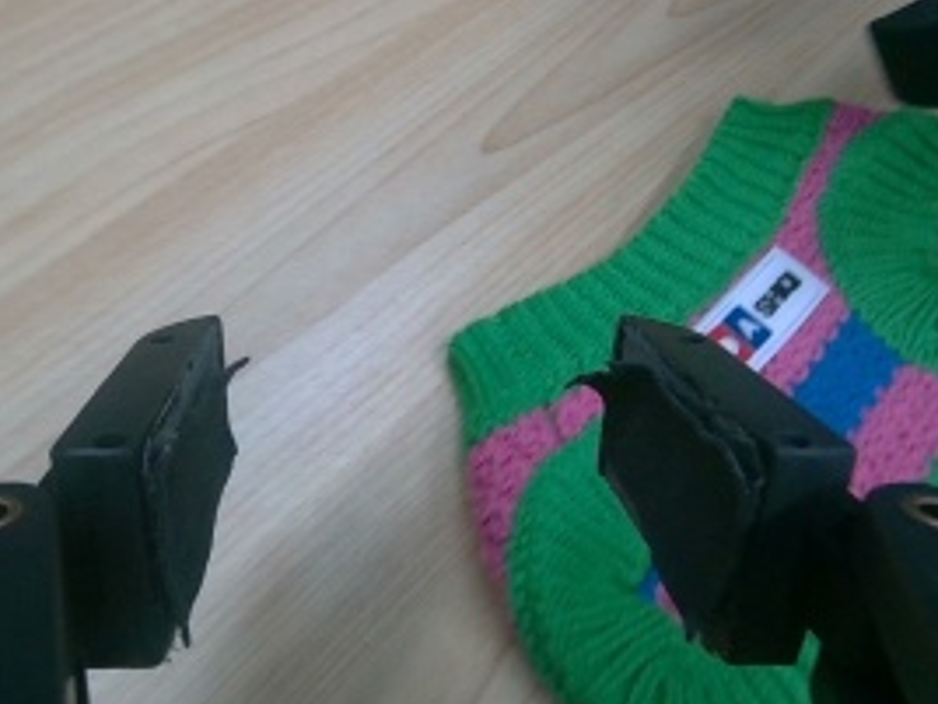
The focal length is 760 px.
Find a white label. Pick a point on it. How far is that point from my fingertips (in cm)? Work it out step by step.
Where the fingertips would meet: pixel (432, 399), depth ≈ 11.2 cm
White label: pixel (754, 323), depth ≈ 14.8 cm
Forward = object depth - fingertip depth = 14.8 - 11.2 = 3.6 cm
Right of the fingertips ≈ 6.6 cm
Down from the fingertips ≈ -1.4 cm
Total distance = √(forward² + right² + down²) = √(3.6² + 6.6² + (-1.4)²) = 7.6 cm
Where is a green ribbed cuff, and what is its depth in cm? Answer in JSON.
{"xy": [540, 341], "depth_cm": 14.4}
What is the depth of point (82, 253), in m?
0.156
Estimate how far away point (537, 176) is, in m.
0.175
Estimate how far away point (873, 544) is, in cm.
6.3
